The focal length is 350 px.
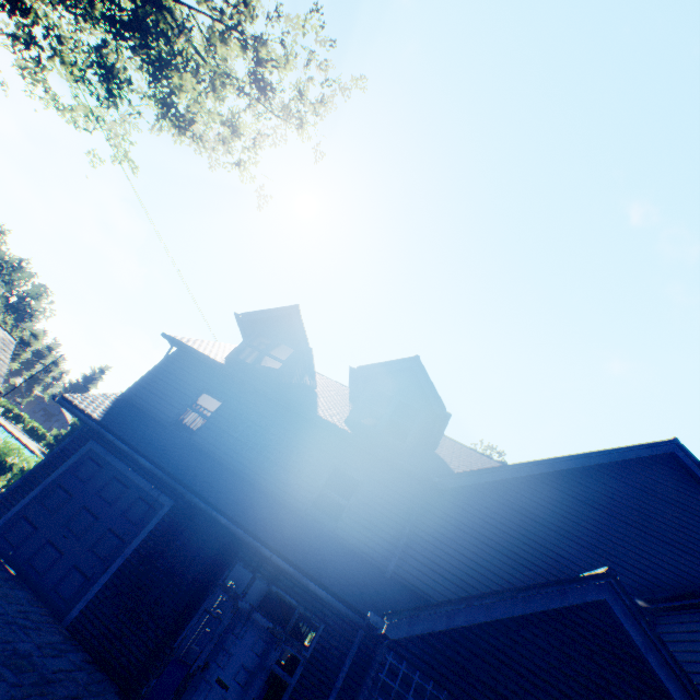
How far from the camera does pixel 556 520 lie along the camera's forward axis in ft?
29.2

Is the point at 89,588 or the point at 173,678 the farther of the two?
the point at 173,678

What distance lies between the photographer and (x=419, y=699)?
198 inches

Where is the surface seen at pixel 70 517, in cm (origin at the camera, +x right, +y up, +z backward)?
(-717, -431, -898)

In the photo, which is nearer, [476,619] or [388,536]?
[476,619]

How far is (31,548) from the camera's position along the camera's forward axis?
8539mm

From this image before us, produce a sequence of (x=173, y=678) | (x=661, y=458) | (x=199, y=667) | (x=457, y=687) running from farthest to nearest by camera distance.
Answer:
(x=661, y=458), (x=173, y=678), (x=199, y=667), (x=457, y=687)

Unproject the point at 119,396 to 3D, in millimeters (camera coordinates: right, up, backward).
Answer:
(-7323, -1479, -11133)

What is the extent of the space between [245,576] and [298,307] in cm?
1017

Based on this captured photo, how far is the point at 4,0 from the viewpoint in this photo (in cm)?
791

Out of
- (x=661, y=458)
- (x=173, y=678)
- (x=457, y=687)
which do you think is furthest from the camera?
(x=661, y=458)

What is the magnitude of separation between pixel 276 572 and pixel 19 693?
4.37 m

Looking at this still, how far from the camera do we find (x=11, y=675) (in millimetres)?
5238

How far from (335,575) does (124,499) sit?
6.06 m

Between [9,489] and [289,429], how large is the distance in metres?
7.43

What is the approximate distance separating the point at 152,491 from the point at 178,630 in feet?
10.9

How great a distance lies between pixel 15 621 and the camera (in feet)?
21.4

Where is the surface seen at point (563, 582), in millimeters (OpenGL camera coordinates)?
(3320, -3608, -5434)

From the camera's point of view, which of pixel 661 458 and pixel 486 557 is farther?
pixel 661 458

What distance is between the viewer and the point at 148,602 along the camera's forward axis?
7785 mm

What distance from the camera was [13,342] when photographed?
2030cm

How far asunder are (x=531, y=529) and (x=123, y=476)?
35.7 feet

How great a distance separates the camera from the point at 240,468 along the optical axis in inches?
384
